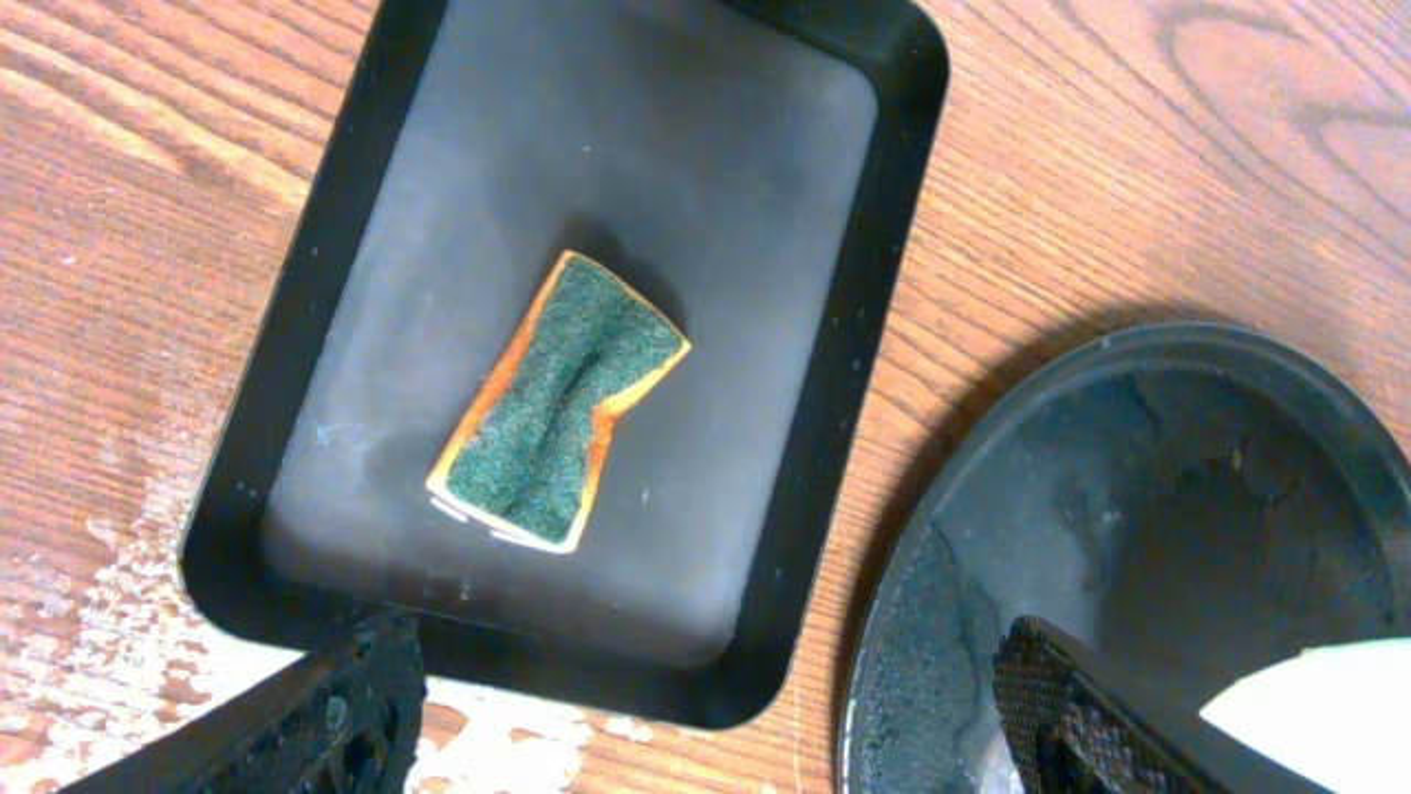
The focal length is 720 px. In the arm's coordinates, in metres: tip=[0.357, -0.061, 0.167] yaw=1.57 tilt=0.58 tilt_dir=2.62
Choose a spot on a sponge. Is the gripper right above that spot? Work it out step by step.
Sponge: at (600, 345)
Going straight down, the gripper lands at: (569, 518)
Offset right in the picture ≈ 0.009 m
Offset up in the picture ≈ 0.057 m
Picture right, in the arm's axes = (cos(yaw), sin(yaw)) = (cos(1.57), sin(1.57)) = (0.001, 1.000)
Picture up, in the arm's axes = (-sin(yaw), cos(yaw)) = (-1.000, 0.001)
Move = offset right × picture right + offset up × picture up = 0.009 × (0.001, 1.000) + 0.057 × (-1.000, 0.001) = (-0.057, 0.009) m
New position = tip + move = (0.357, -0.061) + (-0.057, 0.009) = (0.300, -0.052) m
Length of the move = √((-0.057)² + 0.009²) = 0.058 m
Lined up (within 0.02 m)? 0.058 ≥ 0.02, so no
